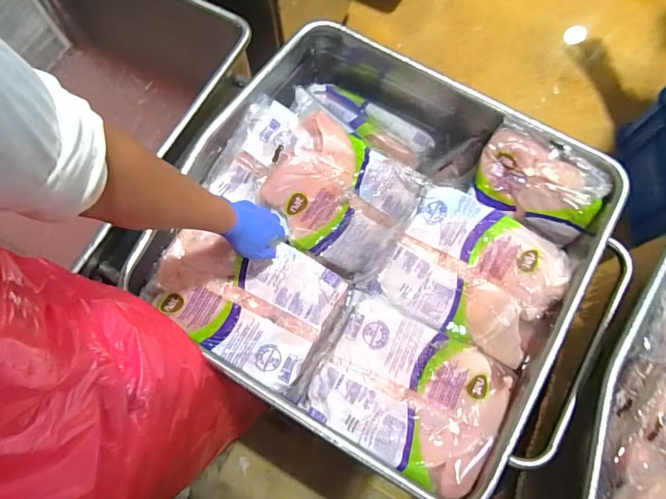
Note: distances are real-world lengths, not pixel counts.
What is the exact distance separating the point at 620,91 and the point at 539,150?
109.3cm

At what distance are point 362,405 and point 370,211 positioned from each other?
0.35m

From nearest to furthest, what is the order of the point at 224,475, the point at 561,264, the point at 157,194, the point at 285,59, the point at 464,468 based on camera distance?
1. the point at 157,194
2. the point at 464,468
3. the point at 561,264
4. the point at 285,59
5. the point at 224,475

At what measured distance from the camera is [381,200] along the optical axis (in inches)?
31.96

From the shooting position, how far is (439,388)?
2.206ft

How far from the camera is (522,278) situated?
0.72m

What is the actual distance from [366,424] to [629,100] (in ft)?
5.19

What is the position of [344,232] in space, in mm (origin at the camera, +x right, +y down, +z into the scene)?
(21, -31, 798)

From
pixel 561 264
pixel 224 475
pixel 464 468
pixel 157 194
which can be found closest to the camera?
pixel 157 194

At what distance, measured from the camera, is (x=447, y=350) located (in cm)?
69.3

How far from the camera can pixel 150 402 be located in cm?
47.4

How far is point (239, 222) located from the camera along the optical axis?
1.892 feet

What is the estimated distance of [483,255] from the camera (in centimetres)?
73.6

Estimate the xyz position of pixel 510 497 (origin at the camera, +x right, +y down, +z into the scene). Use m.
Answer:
(0.375, 0.525, 0.878)

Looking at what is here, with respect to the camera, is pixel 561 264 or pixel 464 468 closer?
pixel 464 468

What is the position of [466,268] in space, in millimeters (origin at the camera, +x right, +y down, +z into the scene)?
(230, 34, 737)

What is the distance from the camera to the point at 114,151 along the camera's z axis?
0.38m

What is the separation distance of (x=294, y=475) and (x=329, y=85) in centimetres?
106.7

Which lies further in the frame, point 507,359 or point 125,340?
point 507,359

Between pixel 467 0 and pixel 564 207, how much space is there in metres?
1.37

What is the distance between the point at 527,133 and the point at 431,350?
432 mm

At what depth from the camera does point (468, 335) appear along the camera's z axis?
2.378ft

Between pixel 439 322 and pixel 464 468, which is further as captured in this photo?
pixel 439 322
